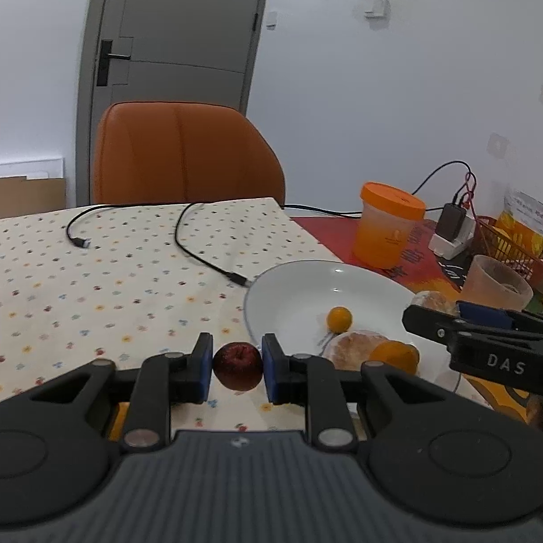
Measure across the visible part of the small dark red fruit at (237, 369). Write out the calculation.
True size ~ 2.1 cm
Edges: (237, 341), (237, 391)
Size in the image = 391 - 341 = 50 px
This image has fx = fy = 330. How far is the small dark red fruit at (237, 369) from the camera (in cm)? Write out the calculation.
Distance = focal length * true size / size in the image = 330 * 2.1 / 50 = 13.9 cm
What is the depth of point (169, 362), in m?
0.095
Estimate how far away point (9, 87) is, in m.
1.073
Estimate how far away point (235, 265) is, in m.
0.382
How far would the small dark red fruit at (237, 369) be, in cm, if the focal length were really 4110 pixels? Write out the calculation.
Distance = focal length * true size / size in the image = 4110 * 2.1 / 50 = 172.6 cm
